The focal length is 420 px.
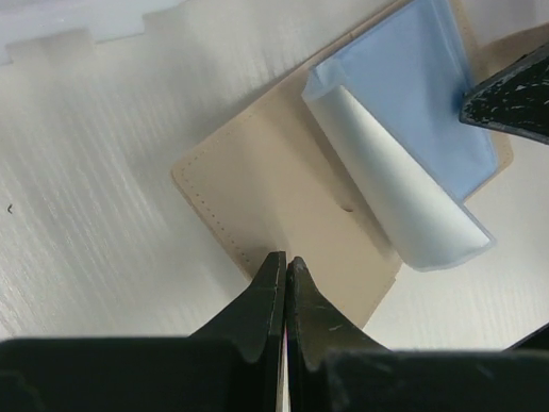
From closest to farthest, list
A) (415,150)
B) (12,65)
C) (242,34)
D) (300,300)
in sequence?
(300,300), (12,65), (242,34), (415,150)

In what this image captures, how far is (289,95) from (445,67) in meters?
0.077

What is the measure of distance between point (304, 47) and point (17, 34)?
10.5 centimetres

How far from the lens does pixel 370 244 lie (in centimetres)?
19.1

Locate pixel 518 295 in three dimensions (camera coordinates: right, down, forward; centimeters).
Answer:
(14.8, 5.4, 24.6)

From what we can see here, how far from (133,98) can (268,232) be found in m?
0.073

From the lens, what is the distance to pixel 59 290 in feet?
0.519

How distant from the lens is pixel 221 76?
164mm

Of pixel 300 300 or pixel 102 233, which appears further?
pixel 102 233

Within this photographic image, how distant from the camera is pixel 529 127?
173 millimetres

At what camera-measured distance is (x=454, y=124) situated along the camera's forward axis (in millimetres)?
198

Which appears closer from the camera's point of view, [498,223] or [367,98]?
[367,98]

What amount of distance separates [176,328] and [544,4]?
0.791 feet

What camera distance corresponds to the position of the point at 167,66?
157 millimetres

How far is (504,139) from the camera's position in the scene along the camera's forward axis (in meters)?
0.218

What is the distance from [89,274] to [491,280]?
0.691 ft

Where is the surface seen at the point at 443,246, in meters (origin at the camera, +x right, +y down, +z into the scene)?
(0.065, 0.016, 0.159)

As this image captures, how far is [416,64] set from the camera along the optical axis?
185 millimetres

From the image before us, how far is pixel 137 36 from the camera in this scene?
5.97 inches

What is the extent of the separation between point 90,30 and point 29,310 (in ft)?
0.349

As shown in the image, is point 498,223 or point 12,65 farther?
point 498,223

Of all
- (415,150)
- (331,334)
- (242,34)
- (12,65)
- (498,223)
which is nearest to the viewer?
(331,334)

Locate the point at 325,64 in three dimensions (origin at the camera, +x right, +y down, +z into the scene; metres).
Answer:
(0.021, -0.058, 0.171)
